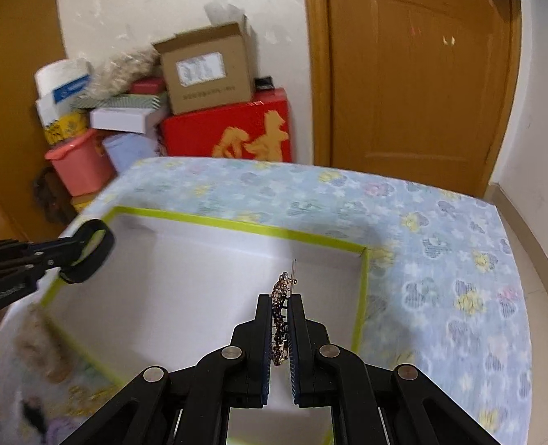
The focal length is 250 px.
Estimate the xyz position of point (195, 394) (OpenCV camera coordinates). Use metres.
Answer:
(-0.020, 0.042, 0.050)

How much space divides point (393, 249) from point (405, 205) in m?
0.072

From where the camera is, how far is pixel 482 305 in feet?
0.508

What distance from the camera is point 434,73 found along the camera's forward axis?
0.647 metres

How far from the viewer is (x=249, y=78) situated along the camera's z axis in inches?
25.04

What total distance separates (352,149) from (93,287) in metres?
0.910

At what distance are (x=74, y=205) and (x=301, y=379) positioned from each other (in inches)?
39.80

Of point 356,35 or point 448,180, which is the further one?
point 448,180

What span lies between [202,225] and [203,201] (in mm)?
74

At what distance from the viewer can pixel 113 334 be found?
0.567 ft

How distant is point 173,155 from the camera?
767 millimetres

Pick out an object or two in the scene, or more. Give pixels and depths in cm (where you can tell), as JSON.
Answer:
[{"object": "stiff brooch", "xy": [281, 313]}, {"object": "box", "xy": [238, 227], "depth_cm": 21.6}]

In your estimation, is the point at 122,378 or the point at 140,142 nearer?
the point at 122,378

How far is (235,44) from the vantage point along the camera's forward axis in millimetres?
556

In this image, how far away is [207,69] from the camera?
60.3 centimetres

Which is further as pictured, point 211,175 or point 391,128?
point 391,128

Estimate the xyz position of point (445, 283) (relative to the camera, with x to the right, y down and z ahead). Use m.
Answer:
(0.150, 0.051, 0.179)

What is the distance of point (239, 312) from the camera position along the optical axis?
18.4 centimetres
